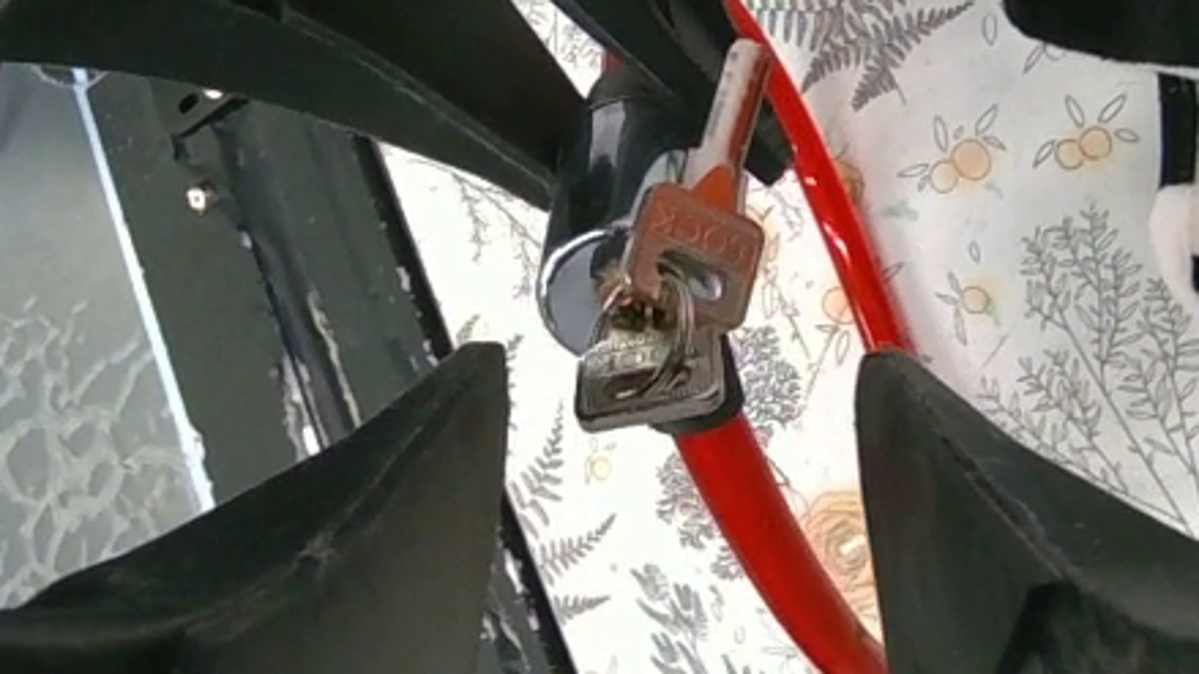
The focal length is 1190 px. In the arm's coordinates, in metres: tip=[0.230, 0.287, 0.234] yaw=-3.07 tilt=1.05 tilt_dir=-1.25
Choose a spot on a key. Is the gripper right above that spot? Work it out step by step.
Key: at (697, 238)
Spot straight below the gripper: (682, 368)
Offset right in the picture ~ 0.000 m
Offset up in the picture ~ 0.016 m
Picture right, in the arm's axes = (cos(yaw), sin(yaw)) = (cos(-3.07), sin(-3.07)) = (-0.997, -0.072)
Picture up, in the arm's axes = (-sin(yaw), cos(yaw)) = (0.072, -0.997)
Move = offset right * picture right + offset up * picture up = 0.000 * (-0.997, -0.072) + 0.016 * (0.072, -0.997) = (0.001, -0.016) m
Target = tip + move = (0.230, 0.287) + (0.001, -0.016) = (0.231, 0.271) m
Distance to move = sqrt(0.001**2 + (-0.016)**2) = 0.016 m
Lined up (within 0.02 m)? 0.016 < 0.02, so yes
